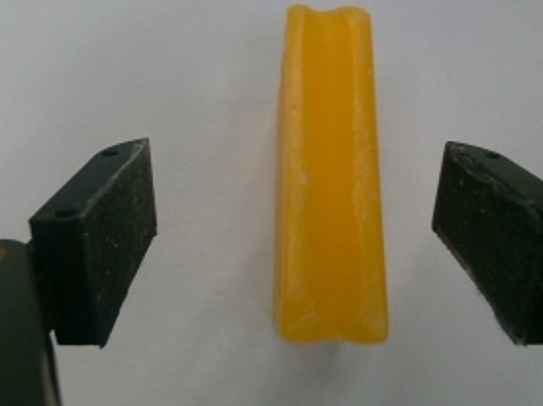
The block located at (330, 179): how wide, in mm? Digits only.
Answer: 31
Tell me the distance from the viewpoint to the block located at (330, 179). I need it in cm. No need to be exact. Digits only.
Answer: 13
